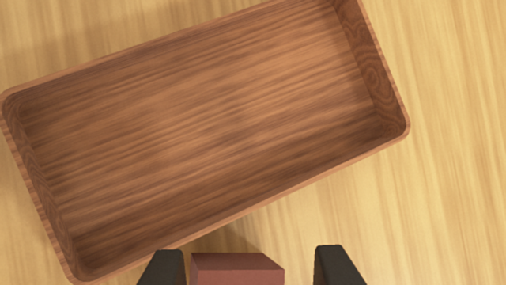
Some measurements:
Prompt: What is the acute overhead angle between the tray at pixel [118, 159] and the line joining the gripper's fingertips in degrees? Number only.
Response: 22

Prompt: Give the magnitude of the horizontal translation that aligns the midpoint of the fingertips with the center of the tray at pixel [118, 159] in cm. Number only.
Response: 4.4

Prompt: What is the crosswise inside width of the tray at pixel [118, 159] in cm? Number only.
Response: 6.3

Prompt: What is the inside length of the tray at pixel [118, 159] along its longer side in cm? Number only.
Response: 12.8

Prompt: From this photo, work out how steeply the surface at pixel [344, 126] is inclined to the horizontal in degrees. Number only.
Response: 0

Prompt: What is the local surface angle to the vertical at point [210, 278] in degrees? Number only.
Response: 90

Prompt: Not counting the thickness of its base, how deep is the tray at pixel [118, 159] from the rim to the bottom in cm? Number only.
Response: 1.7

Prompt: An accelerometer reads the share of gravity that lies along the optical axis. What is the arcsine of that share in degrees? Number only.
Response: 76

